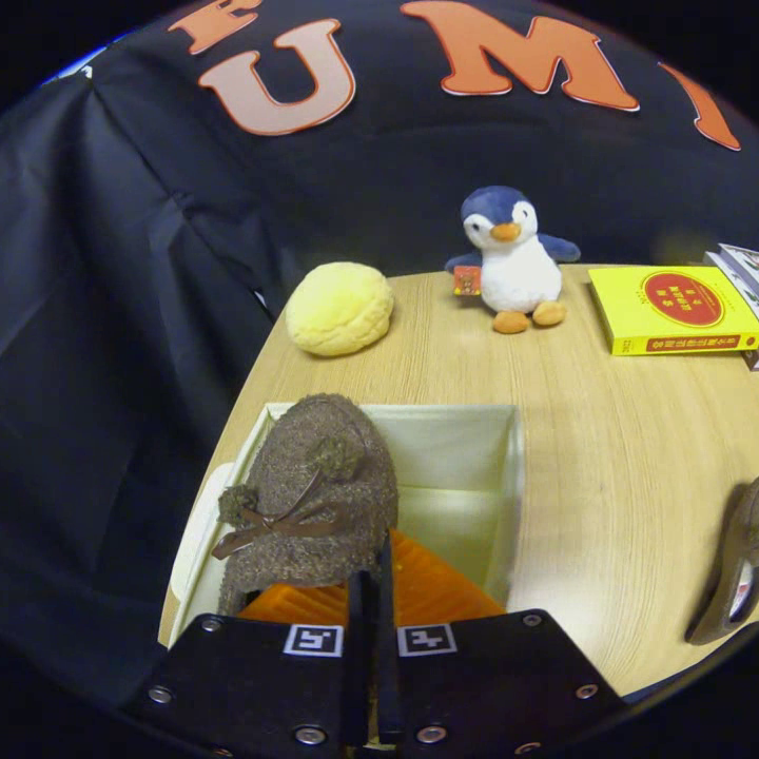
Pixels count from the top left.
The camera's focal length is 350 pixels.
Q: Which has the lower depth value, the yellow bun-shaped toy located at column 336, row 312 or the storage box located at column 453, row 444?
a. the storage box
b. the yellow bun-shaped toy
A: a
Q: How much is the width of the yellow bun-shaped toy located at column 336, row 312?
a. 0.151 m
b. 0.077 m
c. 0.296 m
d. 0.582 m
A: a
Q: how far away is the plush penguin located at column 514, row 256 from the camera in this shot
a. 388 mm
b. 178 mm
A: a
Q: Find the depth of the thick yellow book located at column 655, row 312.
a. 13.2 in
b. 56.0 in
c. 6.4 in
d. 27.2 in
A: a
